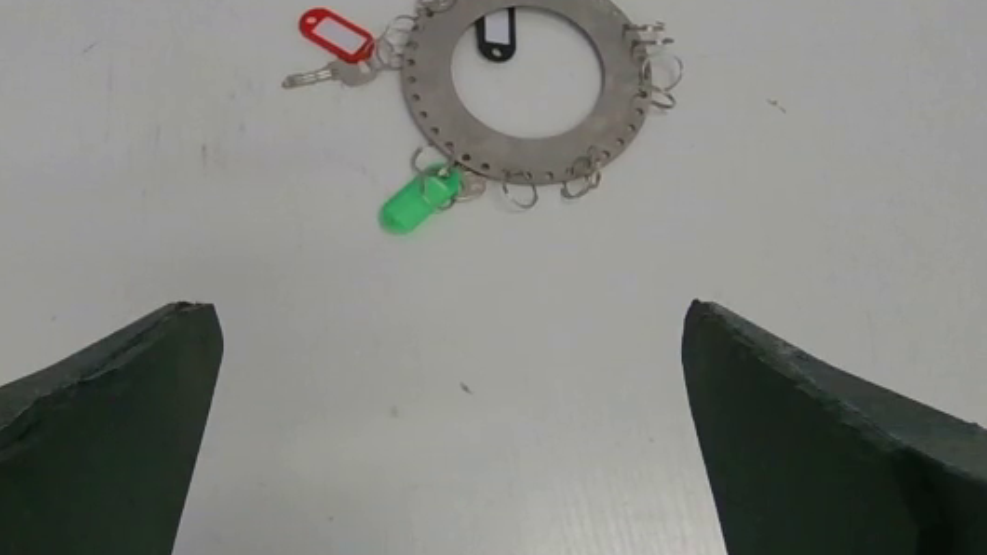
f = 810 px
Two claims: the black tag at [498, 38] is to the left of the red-tagged key at [338, 41], or the black tag at [498, 38] is to the right of the red-tagged key at [338, 41], from the camera's view. Which direction appears in the true claim: left or right? Right.
If the red-tagged key at [338, 41] is going to bump into the black tag at [498, 38] by moving sideways, it has to move which way in the picture, right or left? Right.
Sorting by position in the frame with the highest in the image listed first, which of the green-tagged key at [418, 202] or the black tag at [498, 38] comes first? The black tag.
Reading the image line by line, starting at the top like a page of text, which of the green-tagged key at [418, 202] or the red-tagged key at [338, 41] comes later? The green-tagged key.
